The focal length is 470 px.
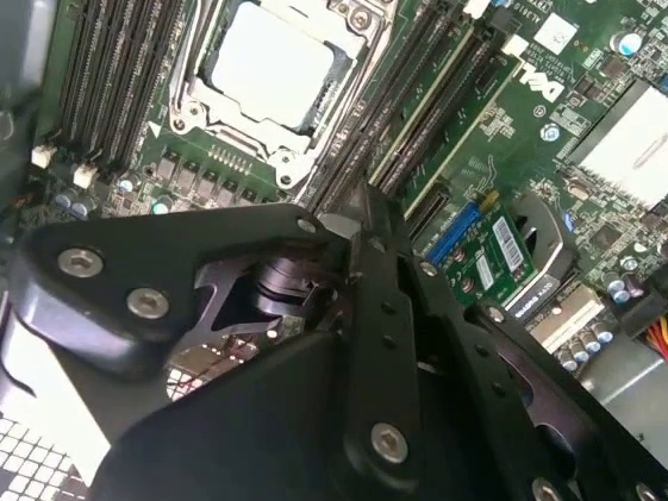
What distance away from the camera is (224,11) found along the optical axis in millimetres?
187

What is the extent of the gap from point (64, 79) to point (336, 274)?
17.2 centimetres

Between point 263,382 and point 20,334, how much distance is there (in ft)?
0.125

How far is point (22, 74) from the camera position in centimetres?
20.7

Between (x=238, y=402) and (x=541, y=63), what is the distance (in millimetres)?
188

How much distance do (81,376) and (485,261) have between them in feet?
0.539

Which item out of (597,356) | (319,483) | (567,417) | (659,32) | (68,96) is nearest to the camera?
(319,483)

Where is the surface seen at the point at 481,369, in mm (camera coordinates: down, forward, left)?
(23, 90, -28)

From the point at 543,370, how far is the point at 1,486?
20.5 cm

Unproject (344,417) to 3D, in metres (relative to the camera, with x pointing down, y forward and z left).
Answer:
(0.024, 0.067, -0.002)

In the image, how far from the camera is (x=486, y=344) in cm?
10.0

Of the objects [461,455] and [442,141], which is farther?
[442,141]

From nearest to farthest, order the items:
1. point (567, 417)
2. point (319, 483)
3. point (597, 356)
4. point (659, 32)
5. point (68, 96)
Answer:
point (319, 483)
point (567, 417)
point (659, 32)
point (68, 96)
point (597, 356)

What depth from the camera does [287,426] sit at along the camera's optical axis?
0.070 meters

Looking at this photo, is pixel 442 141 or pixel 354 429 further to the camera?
pixel 442 141

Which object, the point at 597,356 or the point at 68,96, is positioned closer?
the point at 68,96

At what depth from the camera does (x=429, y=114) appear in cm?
20.5

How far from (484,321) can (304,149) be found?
0.127 metres

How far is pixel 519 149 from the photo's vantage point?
0.701 feet

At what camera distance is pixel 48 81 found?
21.4 centimetres

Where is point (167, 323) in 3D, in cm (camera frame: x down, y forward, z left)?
(1.1, 7.3, 2.6)

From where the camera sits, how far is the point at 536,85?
19.7 cm

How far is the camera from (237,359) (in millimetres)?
284
